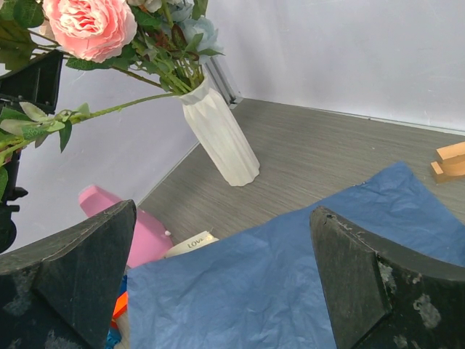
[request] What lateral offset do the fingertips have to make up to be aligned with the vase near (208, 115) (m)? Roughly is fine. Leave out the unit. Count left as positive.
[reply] +0.03
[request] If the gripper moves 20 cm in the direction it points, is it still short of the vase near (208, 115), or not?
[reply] yes
